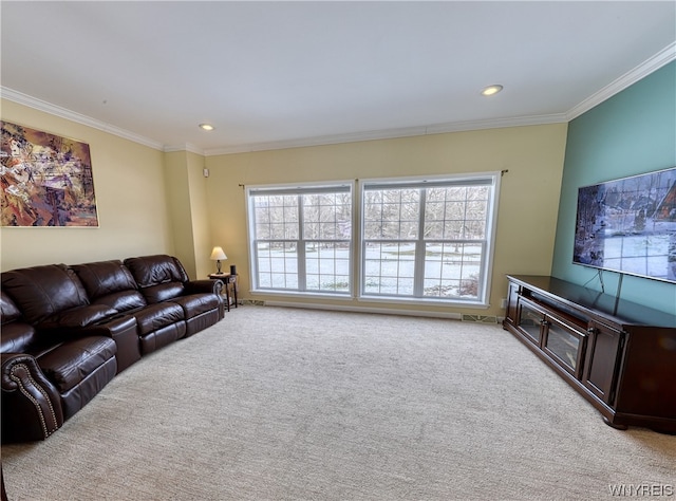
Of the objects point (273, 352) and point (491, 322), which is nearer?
point (273, 352)

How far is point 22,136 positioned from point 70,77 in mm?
932

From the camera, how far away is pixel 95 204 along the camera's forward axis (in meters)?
2.94

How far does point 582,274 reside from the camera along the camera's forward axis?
8.22 feet

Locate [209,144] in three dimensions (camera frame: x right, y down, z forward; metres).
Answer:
(-1.98, -1.64, 3.72)

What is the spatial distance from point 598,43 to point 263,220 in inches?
157

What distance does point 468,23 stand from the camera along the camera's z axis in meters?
1.51

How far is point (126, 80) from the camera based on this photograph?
2068mm

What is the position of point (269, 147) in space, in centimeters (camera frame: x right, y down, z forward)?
(-105, -158, 371)

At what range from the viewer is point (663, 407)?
5.07ft

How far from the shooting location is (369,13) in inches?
56.7

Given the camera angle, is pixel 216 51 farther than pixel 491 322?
No

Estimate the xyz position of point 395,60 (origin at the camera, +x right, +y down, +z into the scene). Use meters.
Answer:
(0.44, -1.47, 1.86)

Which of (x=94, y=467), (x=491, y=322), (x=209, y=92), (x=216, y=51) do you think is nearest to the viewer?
(x=94, y=467)

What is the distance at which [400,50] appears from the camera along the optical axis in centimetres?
175

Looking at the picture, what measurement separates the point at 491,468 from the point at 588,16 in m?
2.71

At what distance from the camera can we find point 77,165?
9.04ft

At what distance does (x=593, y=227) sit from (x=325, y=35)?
2.90 meters

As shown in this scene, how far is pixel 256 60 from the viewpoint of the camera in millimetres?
1842

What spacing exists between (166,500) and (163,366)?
1394 millimetres

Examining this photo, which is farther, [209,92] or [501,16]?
[209,92]

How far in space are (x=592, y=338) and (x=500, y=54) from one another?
87.7 inches

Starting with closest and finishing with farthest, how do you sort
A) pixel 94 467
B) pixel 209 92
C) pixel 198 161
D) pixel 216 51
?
pixel 94 467
pixel 216 51
pixel 209 92
pixel 198 161
